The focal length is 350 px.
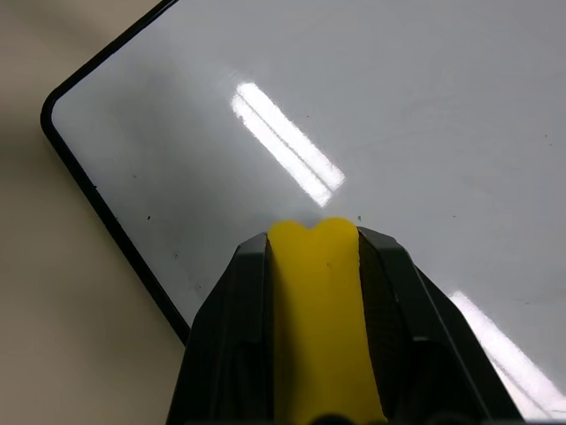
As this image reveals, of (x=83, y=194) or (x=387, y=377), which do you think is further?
(x=83, y=194)

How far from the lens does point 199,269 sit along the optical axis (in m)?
0.115

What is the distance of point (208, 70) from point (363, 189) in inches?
2.85

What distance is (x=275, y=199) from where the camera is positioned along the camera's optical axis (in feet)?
0.398

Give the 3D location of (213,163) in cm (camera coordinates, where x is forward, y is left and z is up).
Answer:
(12.4, 2.3, 1.7)

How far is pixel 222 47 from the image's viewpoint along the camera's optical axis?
0.131 metres

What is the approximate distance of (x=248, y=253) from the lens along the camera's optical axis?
0.083 meters

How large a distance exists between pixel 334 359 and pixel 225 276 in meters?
0.035

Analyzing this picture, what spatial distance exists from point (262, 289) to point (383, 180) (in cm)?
6.8

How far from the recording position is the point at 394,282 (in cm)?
7.0

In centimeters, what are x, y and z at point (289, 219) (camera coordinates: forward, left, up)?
(12.0, -0.4, -0.2)

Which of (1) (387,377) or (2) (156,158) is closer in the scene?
(1) (387,377)

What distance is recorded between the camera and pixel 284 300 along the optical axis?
9.0 centimetres

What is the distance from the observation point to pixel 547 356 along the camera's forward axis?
99mm

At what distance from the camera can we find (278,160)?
0.124 meters

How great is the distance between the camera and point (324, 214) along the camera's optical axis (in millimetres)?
120

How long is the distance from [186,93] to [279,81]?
0.035m

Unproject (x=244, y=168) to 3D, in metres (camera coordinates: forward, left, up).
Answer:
(0.124, 0.012, 0.015)

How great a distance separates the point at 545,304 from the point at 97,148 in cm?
15.5
